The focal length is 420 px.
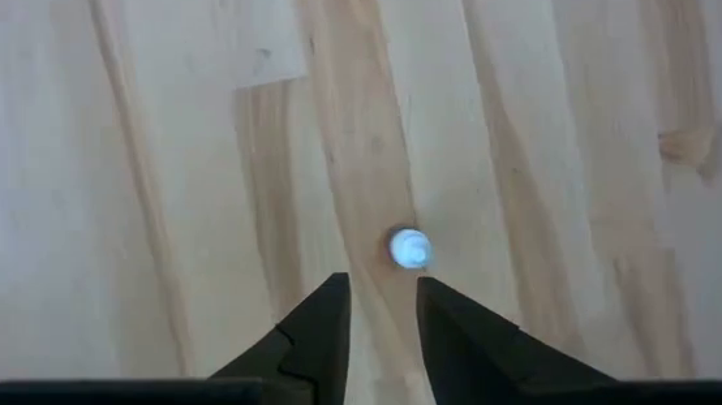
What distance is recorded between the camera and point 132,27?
216 mm

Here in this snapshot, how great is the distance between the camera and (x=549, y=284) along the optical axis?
23.0 cm

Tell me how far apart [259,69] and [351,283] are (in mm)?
122

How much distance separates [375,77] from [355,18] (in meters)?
0.032

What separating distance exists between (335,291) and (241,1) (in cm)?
18.4

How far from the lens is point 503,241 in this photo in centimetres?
22.9

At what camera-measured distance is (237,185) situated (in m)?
0.220

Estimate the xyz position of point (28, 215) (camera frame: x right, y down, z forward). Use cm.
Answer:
(-17.6, 0.7, 21.4)

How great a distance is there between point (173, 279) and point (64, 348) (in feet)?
0.232

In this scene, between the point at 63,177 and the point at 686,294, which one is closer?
the point at 63,177

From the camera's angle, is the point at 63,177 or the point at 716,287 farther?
the point at 716,287

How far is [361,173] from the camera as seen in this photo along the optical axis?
224 mm

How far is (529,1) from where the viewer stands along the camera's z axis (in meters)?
0.227

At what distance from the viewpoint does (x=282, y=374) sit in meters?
0.059

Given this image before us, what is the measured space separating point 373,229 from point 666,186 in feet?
0.528

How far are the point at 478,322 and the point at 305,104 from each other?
0.169 meters

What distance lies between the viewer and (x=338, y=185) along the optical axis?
0.733ft

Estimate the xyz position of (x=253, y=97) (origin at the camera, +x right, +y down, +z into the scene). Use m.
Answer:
(-0.056, -0.055, 0.220)

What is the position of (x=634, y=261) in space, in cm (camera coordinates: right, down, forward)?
(14.9, 3.2, 23.3)

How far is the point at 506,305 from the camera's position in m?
0.229
